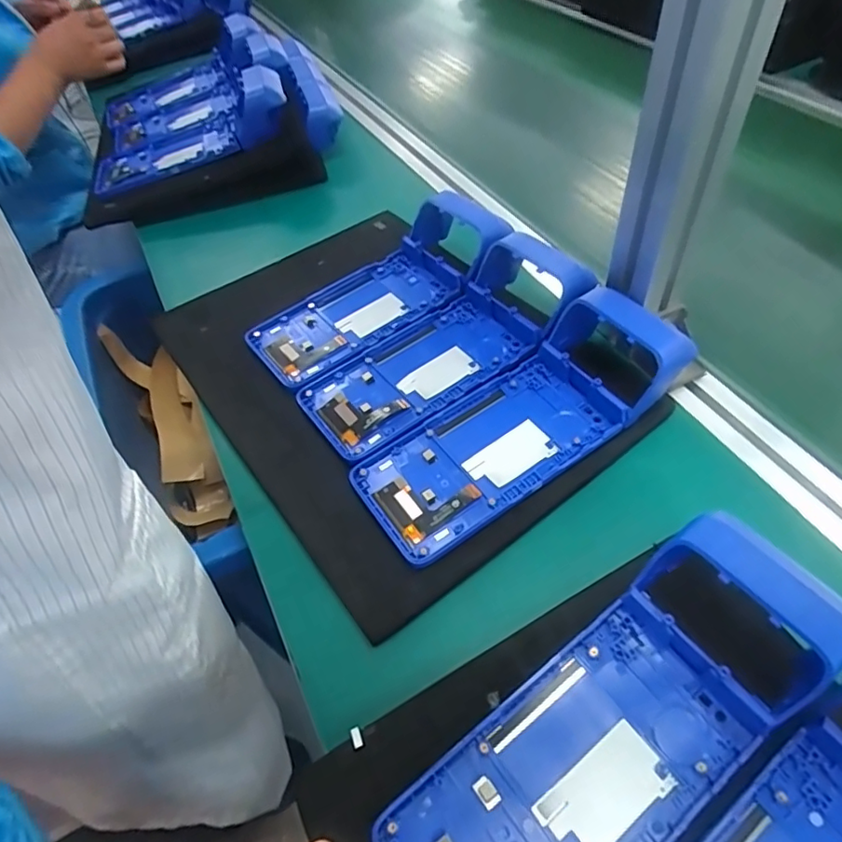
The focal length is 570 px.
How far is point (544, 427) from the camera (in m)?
0.334
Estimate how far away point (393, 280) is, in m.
0.429
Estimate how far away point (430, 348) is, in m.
0.380
